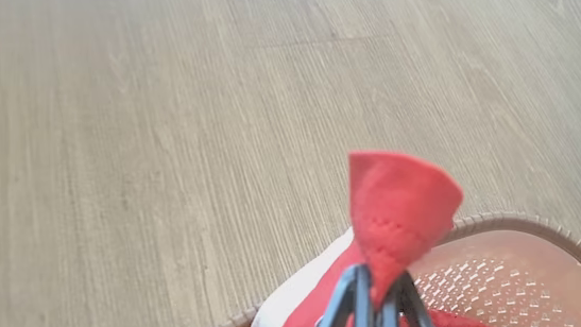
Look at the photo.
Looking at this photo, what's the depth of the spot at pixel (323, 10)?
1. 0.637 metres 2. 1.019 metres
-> 1
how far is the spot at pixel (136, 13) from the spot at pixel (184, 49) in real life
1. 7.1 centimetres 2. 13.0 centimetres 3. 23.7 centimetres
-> 1
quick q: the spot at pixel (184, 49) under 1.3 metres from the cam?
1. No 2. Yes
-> 2
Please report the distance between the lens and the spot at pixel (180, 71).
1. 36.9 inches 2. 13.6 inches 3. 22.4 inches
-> 3
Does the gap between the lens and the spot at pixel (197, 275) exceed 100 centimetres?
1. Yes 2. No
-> 2
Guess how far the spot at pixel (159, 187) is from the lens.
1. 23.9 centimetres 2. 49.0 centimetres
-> 2
